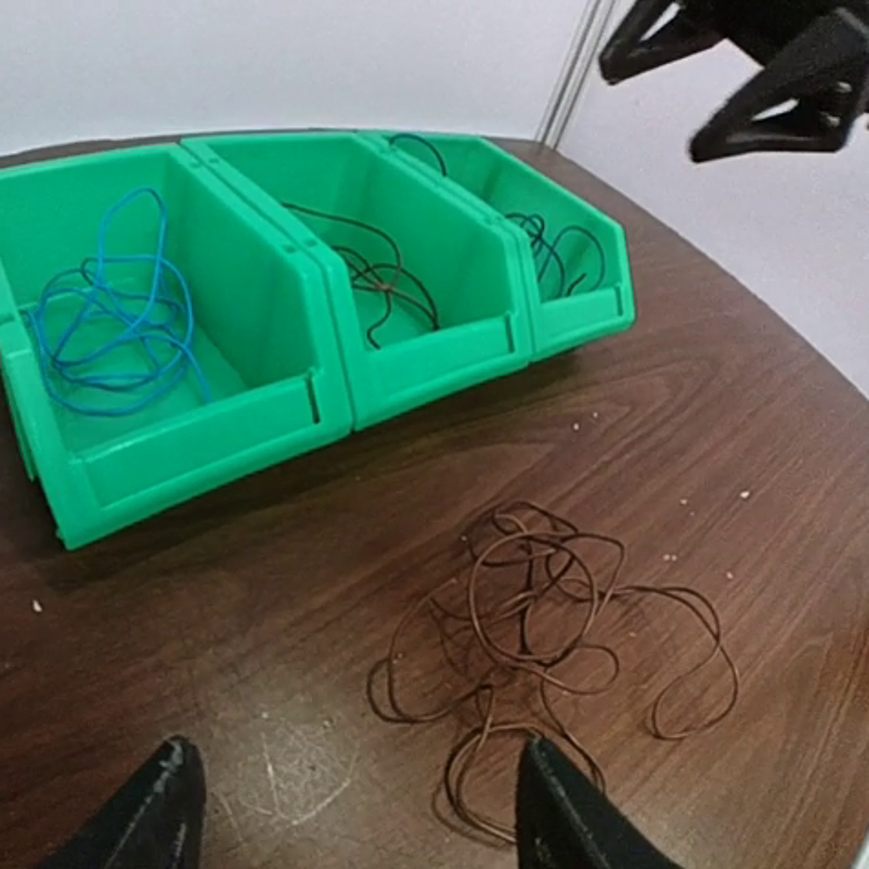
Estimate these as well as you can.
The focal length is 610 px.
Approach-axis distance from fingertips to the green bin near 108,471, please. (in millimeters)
Roughly 106 mm.
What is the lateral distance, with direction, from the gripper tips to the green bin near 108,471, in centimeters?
Left by 8.2 cm.
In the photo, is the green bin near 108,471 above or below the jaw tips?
Above.
